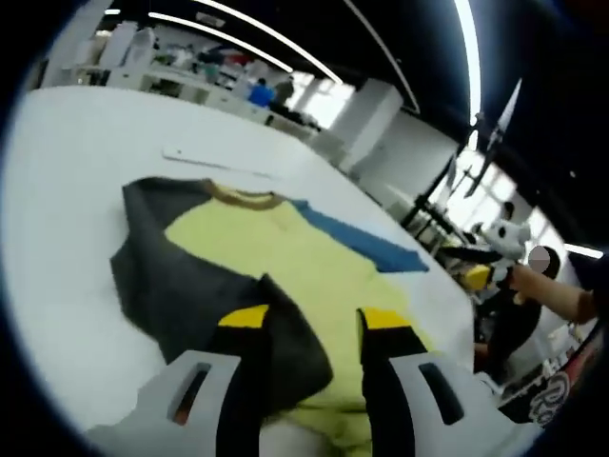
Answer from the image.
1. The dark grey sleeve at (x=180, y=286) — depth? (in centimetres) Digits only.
11.8
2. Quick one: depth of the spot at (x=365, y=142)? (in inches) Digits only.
155.5
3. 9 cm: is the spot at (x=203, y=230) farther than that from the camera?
yep
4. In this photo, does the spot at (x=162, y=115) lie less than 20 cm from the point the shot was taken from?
nope
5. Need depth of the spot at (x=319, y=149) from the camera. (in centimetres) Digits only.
261.4
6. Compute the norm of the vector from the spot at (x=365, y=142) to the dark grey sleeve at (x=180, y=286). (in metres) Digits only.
4.395
